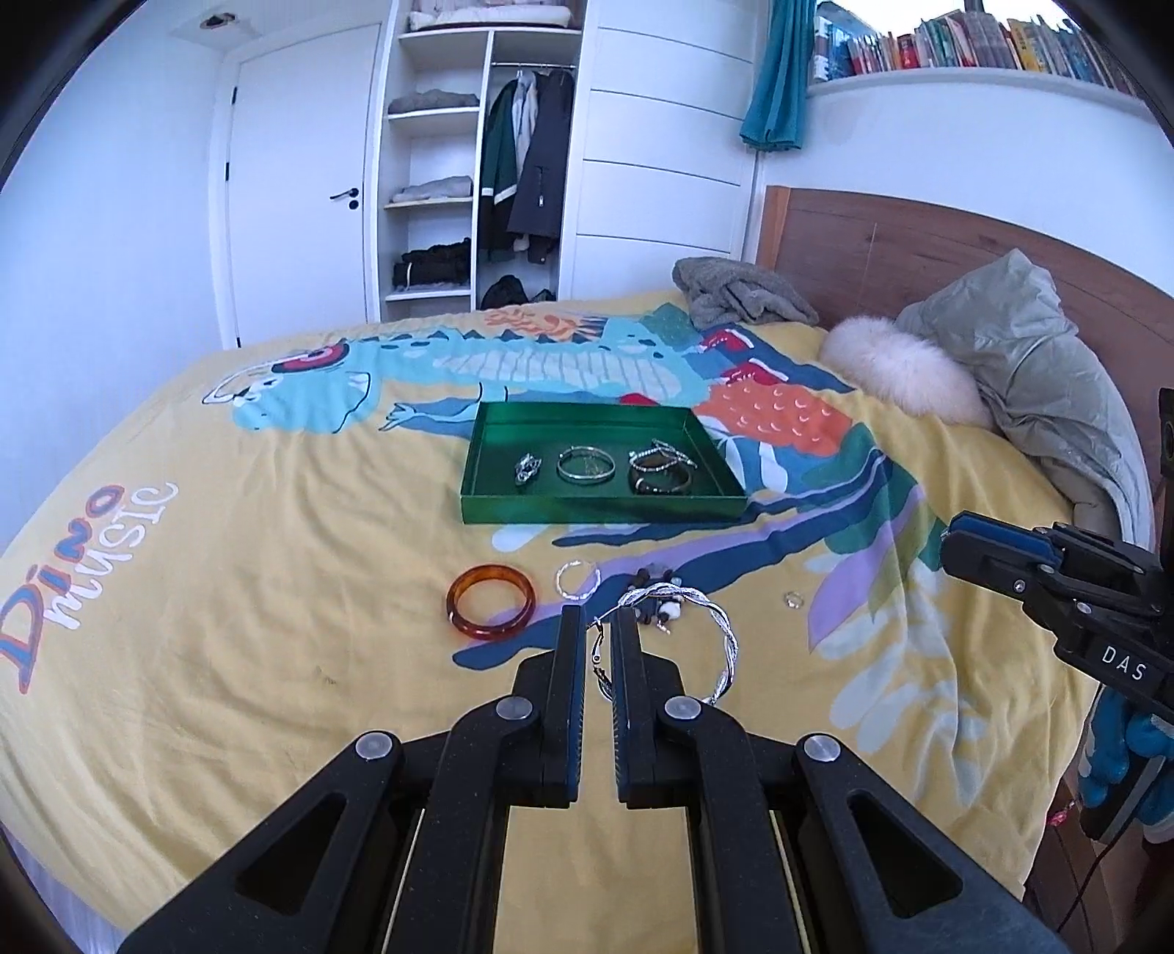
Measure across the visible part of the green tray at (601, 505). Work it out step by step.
True size ≈ 31.2 cm
Edges: (466, 462), (727, 464)
Size in pixels = √((727 - 466)² + (464 - 462)²) = 261 px
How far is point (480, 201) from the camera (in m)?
1.374
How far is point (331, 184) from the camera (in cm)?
148.5
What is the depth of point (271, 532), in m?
0.391
